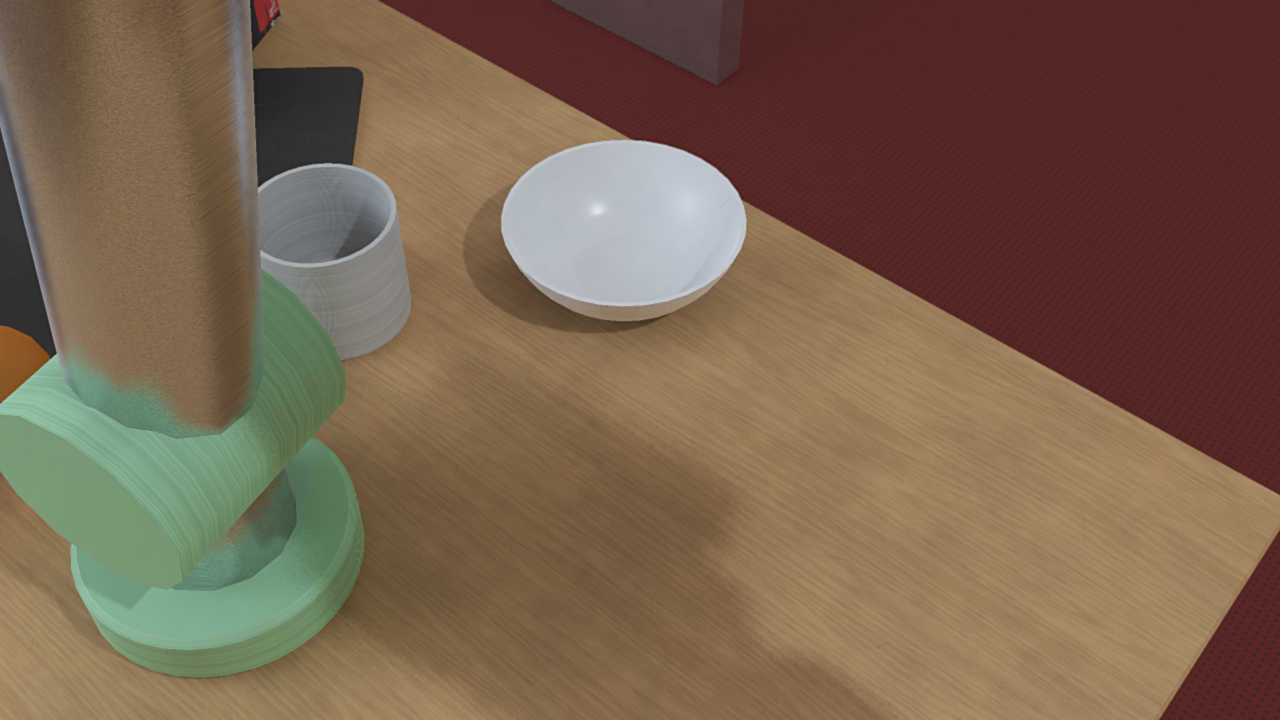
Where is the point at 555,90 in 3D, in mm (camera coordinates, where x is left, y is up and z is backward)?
(138, 441, -2220)

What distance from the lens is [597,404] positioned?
2.612ft

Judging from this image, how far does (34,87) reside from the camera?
1.366ft

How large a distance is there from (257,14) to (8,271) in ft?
0.912

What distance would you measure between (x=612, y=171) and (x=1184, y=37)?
1.796m

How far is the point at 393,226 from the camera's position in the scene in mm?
781

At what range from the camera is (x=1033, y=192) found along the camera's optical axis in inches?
81.39

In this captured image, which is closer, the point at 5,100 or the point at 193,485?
the point at 5,100

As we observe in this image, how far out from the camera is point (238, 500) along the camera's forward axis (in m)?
0.608

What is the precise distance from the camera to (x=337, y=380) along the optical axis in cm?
64.4

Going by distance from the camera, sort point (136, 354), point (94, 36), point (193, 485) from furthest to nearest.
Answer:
point (193, 485)
point (136, 354)
point (94, 36)

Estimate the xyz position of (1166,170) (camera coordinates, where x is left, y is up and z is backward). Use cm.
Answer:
(-81.8, 29.4, -210.6)

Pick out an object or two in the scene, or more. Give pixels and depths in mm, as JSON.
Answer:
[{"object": "mug", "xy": [332, 230], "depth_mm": 849}]

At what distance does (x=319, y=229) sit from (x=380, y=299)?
0.083 m

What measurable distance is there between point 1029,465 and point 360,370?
39.4 cm

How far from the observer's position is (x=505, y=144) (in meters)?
0.954

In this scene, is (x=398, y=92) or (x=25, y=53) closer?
(x=25, y=53)

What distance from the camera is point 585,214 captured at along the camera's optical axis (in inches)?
34.94
